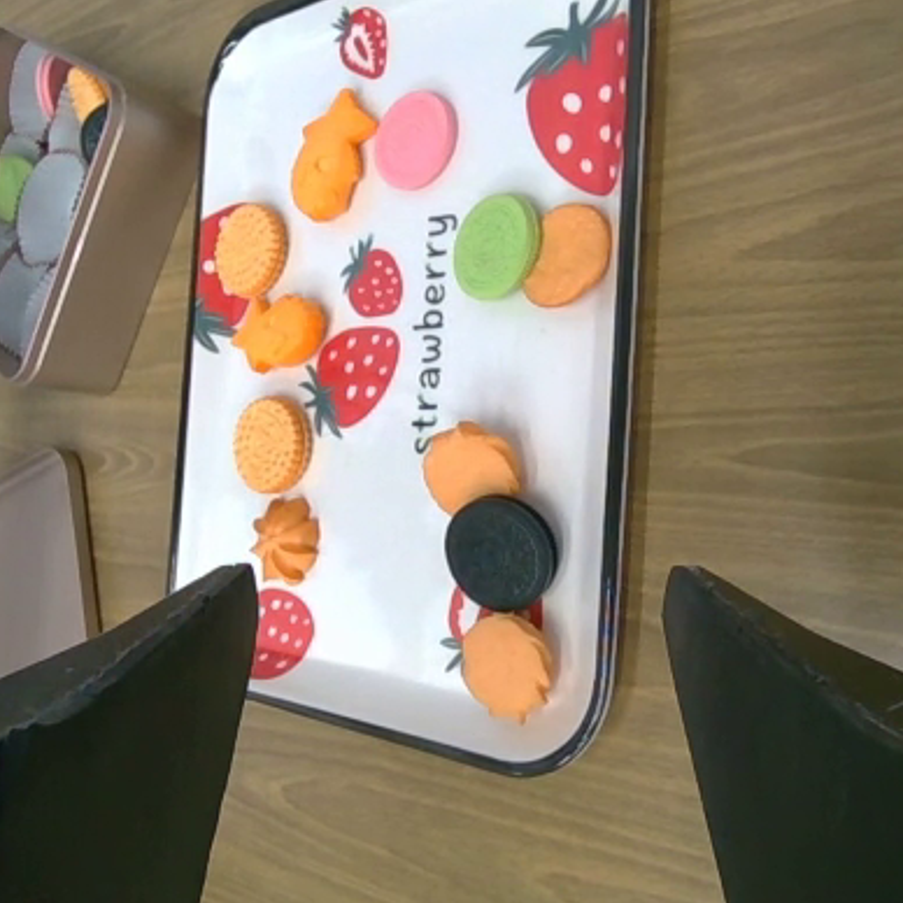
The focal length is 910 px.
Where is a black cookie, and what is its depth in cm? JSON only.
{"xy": [501, 543], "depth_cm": 35.1}
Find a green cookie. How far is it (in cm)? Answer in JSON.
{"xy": [494, 252], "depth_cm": 37.6}
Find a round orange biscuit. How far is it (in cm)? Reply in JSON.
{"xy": [273, 431], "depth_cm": 44.9}
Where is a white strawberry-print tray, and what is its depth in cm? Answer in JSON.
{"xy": [515, 17], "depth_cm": 39.1}
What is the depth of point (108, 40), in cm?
60.0
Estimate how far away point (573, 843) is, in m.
0.35
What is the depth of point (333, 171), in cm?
43.5
